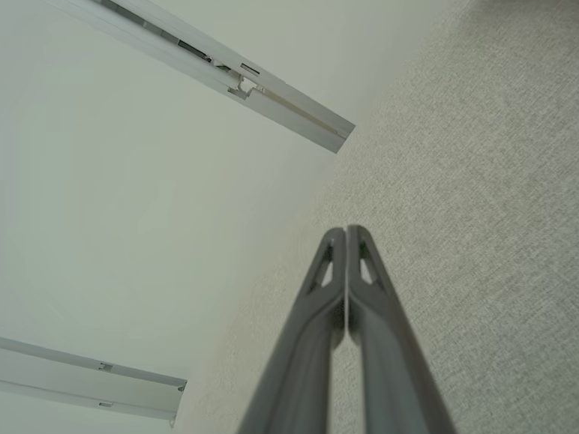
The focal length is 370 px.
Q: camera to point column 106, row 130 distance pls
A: 0.756 metres
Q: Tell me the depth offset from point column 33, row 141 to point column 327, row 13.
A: -0.151 metres
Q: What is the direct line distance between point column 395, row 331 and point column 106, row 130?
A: 0.806 metres
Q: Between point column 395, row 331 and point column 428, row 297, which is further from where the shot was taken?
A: point column 428, row 297
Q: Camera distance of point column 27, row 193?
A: 0.844 metres
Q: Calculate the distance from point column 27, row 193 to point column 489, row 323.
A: 0.946 metres
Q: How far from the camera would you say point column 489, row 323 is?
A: 0.165 metres
